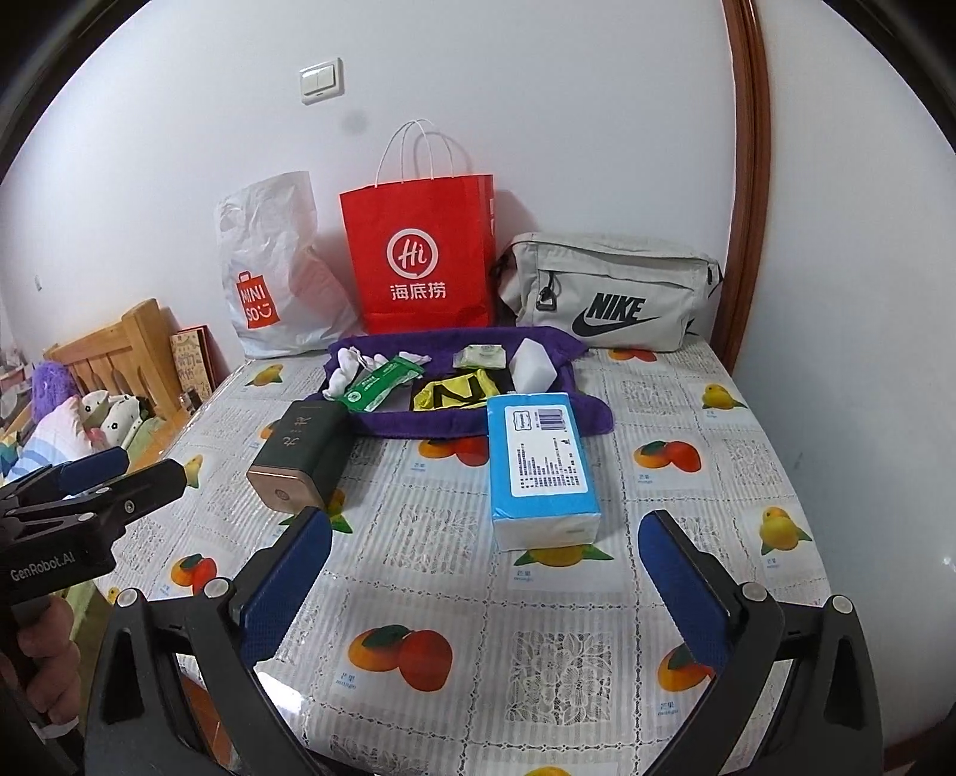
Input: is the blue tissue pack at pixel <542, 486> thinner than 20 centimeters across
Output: yes
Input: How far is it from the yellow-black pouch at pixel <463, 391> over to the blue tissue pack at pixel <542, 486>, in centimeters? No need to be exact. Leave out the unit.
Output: 20
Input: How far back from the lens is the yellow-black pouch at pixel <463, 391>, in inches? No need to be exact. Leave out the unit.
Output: 18
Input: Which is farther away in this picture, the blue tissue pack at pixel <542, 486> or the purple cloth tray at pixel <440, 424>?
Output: purple cloth tray
